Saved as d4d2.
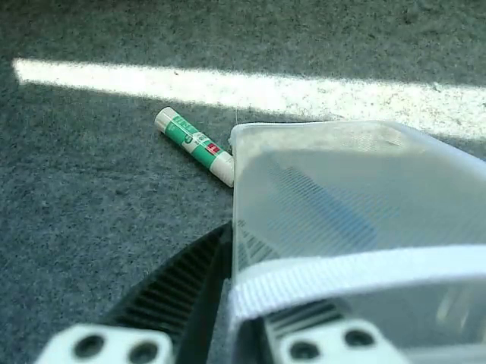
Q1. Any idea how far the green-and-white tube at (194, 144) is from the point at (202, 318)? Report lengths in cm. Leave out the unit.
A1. 17.9

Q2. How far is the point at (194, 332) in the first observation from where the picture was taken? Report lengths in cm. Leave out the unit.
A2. 8.8

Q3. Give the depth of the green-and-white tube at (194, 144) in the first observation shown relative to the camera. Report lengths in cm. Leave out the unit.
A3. 26.1

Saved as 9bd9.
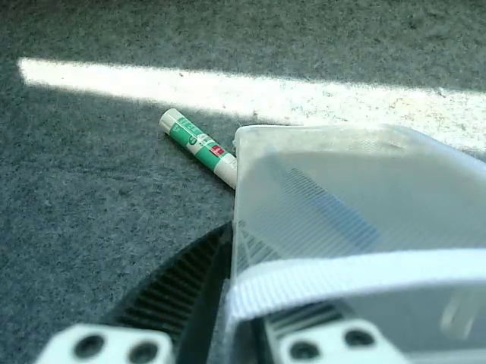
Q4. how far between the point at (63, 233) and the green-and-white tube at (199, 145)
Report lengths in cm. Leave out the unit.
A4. 12.8

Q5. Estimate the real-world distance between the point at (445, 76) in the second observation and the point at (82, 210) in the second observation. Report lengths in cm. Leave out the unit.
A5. 31.2

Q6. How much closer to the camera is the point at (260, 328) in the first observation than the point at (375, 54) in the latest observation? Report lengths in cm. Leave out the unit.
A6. 20.0

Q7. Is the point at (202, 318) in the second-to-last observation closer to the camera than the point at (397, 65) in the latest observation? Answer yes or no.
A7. Yes

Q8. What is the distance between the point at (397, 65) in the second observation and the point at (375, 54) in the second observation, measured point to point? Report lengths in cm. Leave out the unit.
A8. 2.0

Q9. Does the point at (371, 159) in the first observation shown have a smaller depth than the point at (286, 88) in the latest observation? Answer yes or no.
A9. Yes

